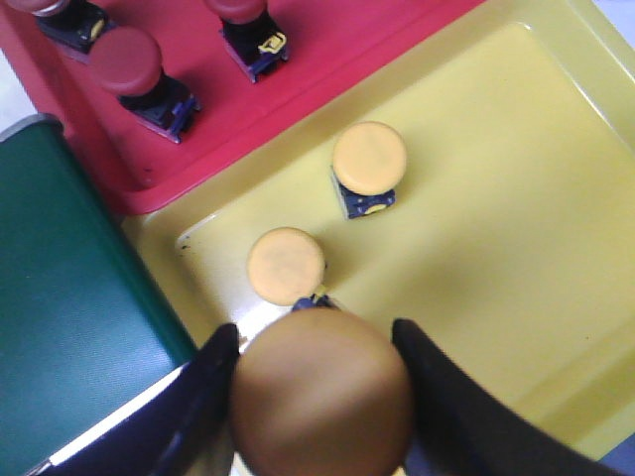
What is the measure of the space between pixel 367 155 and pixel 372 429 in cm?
17.1

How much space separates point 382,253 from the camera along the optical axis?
30.8 centimetres

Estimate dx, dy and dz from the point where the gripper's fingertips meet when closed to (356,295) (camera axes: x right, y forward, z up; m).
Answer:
(0.024, 0.188, -0.011)

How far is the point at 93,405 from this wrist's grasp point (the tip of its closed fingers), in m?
0.165

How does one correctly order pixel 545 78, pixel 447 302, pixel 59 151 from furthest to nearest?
pixel 545 78, pixel 447 302, pixel 59 151

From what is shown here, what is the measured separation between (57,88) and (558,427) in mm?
362

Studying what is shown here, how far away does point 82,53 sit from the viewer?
0.310 meters

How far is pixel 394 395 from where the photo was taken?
91 mm

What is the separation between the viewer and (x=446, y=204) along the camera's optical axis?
0.312 metres

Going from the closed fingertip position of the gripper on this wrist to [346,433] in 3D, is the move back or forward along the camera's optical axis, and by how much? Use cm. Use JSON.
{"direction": "back", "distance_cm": 2.8}

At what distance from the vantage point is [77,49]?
1.002 feet

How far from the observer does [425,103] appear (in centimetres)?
32.5

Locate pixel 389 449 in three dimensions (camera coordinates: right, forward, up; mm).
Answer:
(13, 87, -40)

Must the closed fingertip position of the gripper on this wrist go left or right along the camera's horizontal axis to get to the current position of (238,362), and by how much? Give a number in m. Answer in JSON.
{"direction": "left", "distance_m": 0.018}

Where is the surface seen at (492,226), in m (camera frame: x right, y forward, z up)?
(0.112, 0.309, 0.000)

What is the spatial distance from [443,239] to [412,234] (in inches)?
0.76

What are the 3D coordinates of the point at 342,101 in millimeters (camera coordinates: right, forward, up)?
(18, 303, 78)

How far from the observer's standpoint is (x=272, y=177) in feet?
1.041

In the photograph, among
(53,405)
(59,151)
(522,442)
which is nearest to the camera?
(522,442)

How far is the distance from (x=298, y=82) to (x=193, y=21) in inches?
3.37

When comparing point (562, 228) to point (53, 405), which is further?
point (562, 228)

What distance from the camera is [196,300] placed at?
0.302 meters

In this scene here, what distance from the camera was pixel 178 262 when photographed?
1.010 ft

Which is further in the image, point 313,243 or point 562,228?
point 562,228

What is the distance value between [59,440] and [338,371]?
19.8 centimetres

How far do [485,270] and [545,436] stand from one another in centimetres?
24.6

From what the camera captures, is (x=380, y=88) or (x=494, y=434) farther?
(x=380, y=88)
